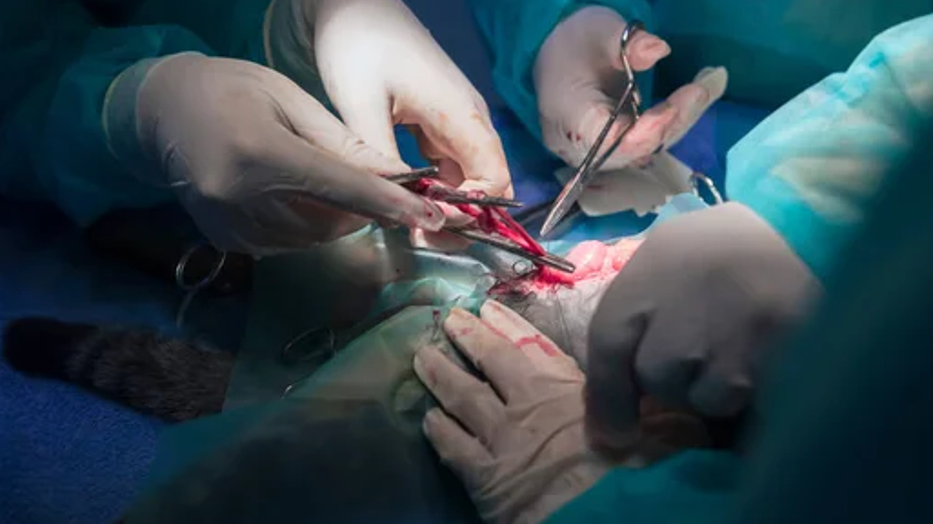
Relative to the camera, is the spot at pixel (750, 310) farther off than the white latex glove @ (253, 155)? no
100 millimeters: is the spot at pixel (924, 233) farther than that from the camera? yes
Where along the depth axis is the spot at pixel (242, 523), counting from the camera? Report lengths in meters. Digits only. 0.422
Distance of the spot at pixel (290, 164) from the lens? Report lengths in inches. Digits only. 19.3
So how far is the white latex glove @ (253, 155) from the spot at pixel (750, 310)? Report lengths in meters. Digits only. 0.252
